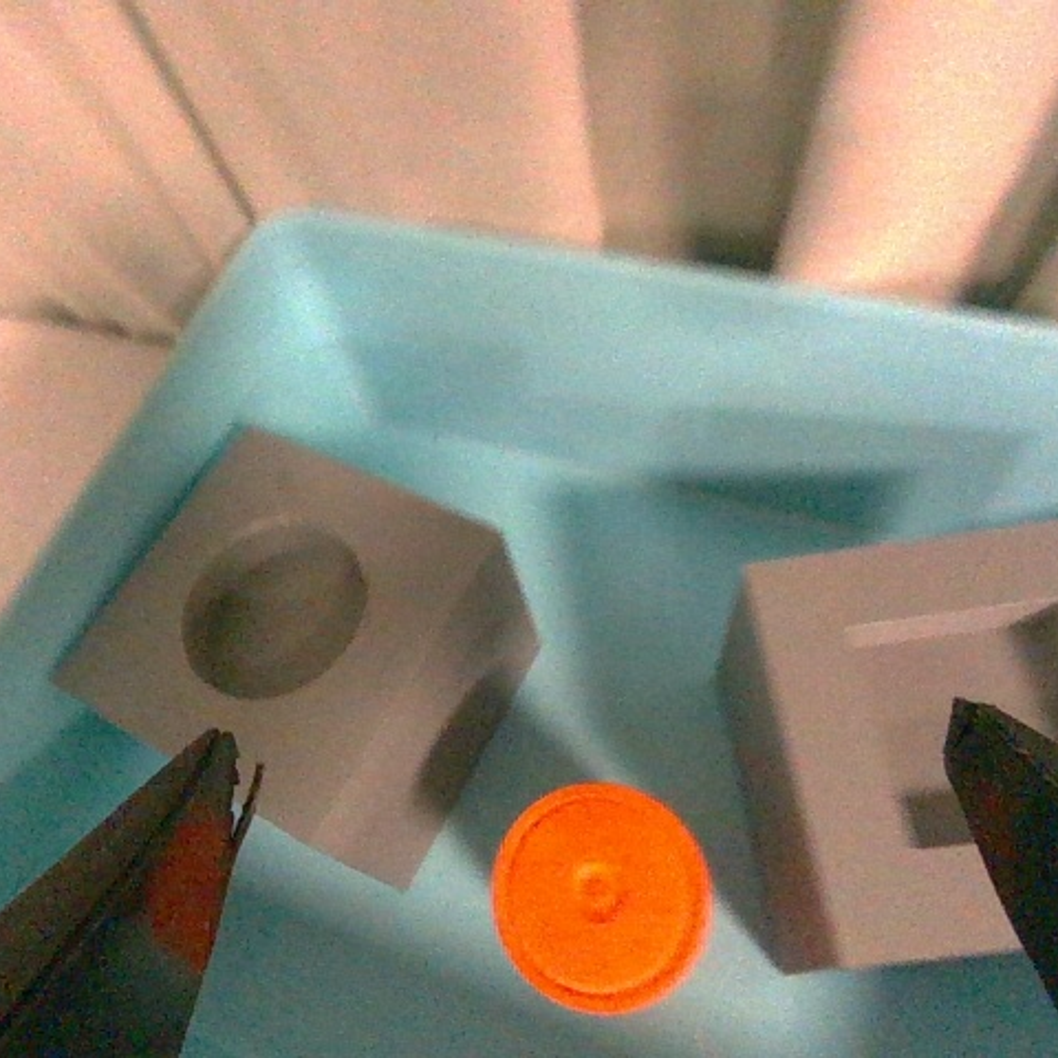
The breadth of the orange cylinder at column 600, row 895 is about 4.5 cm.
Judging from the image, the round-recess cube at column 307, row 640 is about 11.4 cm long.
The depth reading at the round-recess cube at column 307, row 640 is 22.6 cm.
